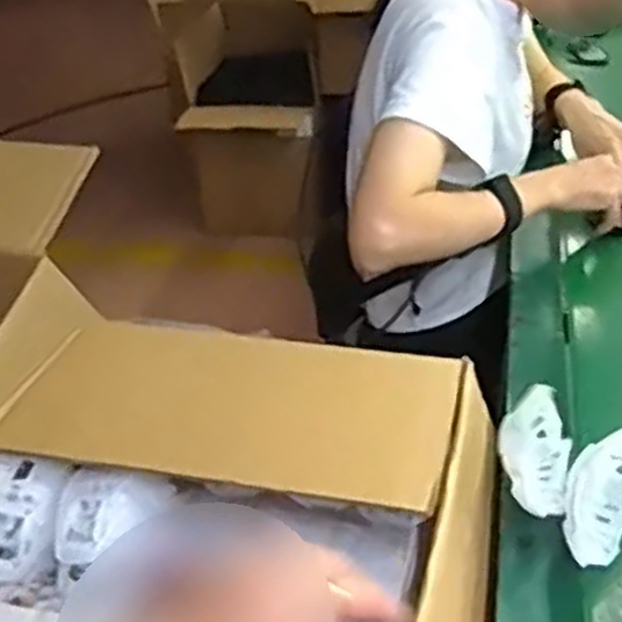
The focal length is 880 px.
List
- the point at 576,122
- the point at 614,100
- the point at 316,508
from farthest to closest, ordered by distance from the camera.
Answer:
the point at 614,100 → the point at 576,122 → the point at 316,508

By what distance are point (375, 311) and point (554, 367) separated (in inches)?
15.72

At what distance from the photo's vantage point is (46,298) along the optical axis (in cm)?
96.2

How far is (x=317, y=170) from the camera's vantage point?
8.027 ft

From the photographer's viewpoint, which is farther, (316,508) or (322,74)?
(322,74)

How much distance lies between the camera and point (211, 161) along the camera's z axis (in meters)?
2.462

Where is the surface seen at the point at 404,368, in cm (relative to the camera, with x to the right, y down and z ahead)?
(7.5, 4.6, 70.3)

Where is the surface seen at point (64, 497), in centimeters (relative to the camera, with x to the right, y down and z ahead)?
(-17.9, 13.5, 64.1)

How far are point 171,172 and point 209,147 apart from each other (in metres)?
0.126

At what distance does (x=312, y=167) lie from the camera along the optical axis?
2.459 meters

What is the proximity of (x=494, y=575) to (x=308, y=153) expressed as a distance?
198.2cm

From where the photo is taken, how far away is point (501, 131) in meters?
0.944

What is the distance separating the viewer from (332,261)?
4.084 ft

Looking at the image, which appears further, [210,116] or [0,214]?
[210,116]

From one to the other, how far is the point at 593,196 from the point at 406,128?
224 mm

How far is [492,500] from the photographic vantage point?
0.650m

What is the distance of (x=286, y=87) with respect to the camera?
105.18 inches

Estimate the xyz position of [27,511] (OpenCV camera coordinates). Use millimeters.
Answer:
(-205, 145, 639)

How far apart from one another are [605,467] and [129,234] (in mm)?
1975

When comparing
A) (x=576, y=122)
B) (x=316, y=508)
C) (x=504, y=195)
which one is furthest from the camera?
(x=576, y=122)

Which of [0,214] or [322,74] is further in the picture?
[322,74]

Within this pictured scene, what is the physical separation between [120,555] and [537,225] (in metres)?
0.605

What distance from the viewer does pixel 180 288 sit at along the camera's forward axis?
2322 millimetres
